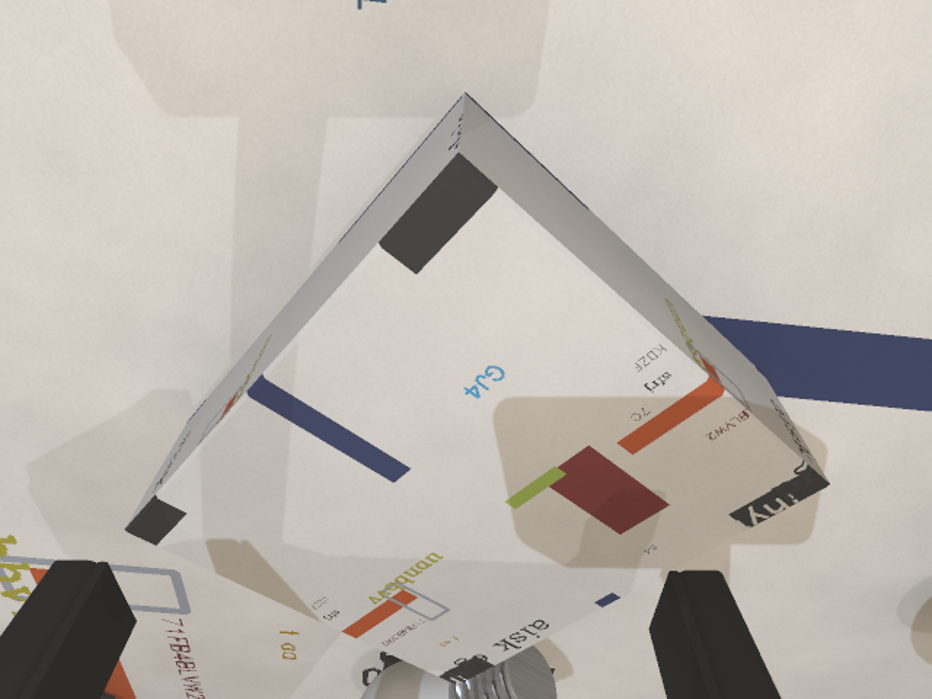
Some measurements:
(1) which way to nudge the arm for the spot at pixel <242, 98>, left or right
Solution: Left
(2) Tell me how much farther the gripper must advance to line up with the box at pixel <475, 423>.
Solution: Around 2 cm
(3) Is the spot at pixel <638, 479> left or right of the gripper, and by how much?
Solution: Right 5 cm
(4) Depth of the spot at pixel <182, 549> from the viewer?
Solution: Around 14 cm
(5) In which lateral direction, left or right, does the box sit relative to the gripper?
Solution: Right
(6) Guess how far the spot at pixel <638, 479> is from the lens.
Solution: Around 12 cm
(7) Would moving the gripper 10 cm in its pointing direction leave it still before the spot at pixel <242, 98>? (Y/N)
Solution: N
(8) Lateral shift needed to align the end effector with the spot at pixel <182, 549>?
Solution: Left 5 cm
